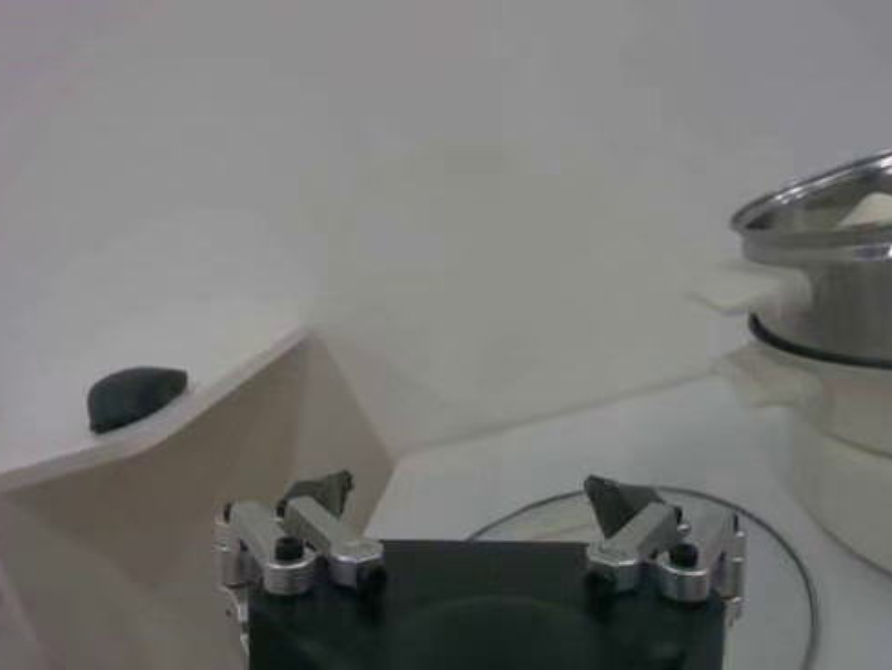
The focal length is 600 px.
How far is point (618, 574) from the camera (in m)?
0.143
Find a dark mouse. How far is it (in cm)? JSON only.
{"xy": [135, 392], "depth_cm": 52.8}
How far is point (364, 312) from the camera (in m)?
0.762
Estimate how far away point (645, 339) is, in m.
0.712
